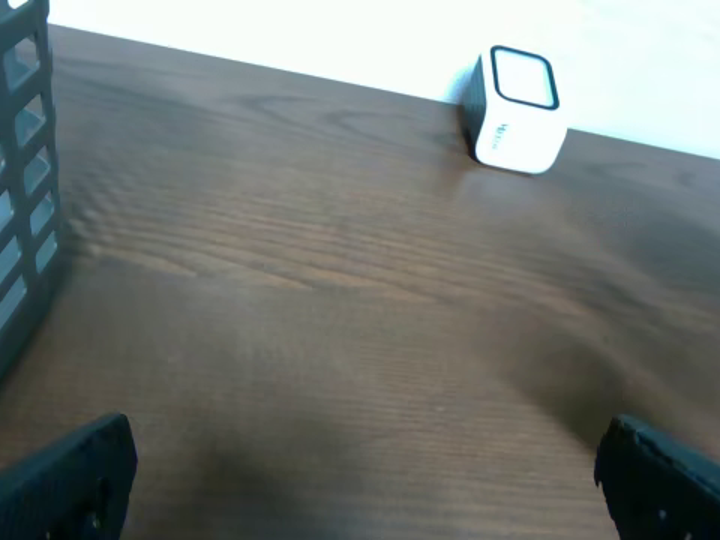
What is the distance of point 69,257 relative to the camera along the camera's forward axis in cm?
29.2

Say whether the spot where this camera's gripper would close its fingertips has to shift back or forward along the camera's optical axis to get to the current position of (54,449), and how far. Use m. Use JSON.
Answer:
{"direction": "back", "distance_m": 0.020}

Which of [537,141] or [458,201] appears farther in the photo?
[537,141]

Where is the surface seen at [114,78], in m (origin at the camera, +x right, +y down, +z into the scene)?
(-0.228, -0.178, 0.452)

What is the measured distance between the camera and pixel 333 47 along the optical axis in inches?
21.37

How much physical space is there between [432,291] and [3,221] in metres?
0.250

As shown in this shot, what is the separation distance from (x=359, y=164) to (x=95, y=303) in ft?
0.839

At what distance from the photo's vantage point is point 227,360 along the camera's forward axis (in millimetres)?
267

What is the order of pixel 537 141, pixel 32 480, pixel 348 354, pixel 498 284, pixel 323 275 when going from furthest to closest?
pixel 537 141
pixel 498 284
pixel 323 275
pixel 348 354
pixel 32 480

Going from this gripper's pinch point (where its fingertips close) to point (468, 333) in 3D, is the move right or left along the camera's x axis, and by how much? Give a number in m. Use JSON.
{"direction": "right", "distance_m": 0.073}

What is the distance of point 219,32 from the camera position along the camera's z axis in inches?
20.70

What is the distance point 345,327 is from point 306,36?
0.375 metres

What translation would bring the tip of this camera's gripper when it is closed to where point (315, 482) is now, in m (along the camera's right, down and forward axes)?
(-0.021, 0.067, 0.136)

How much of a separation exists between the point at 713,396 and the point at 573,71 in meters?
0.402

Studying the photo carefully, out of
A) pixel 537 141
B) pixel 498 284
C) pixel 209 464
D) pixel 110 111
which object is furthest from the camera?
pixel 537 141

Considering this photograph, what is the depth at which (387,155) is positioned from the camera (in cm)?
47.1

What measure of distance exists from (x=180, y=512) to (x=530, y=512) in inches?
6.65

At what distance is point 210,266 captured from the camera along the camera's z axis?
0.314m

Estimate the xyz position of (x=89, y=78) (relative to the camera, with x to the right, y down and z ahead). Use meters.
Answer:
(-0.246, -0.174, 0.441)

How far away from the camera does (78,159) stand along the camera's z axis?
358 mm

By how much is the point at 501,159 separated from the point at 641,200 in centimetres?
17.7

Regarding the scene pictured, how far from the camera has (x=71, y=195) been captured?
1.079ft

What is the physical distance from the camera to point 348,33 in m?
0.534

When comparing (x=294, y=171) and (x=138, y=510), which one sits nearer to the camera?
(x=138, y=510)

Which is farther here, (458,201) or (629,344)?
(458,201)

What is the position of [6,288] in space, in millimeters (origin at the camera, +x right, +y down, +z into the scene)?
(-147, 8, 202)

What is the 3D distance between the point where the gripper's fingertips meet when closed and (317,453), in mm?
158
